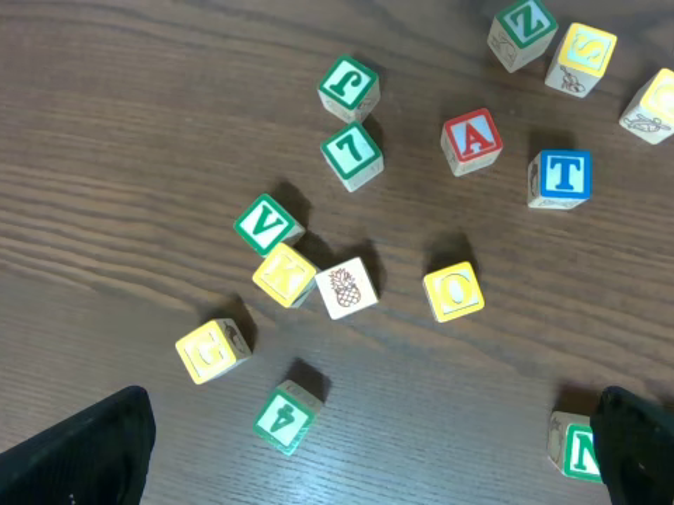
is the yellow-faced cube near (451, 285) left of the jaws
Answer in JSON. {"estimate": false}
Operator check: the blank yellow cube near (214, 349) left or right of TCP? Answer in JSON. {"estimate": "left"}
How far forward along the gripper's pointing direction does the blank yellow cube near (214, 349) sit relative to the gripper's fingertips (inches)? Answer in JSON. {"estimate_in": 6.1}
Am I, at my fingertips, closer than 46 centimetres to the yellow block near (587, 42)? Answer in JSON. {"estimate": true}
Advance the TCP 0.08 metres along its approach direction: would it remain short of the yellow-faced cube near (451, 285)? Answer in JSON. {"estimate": true}
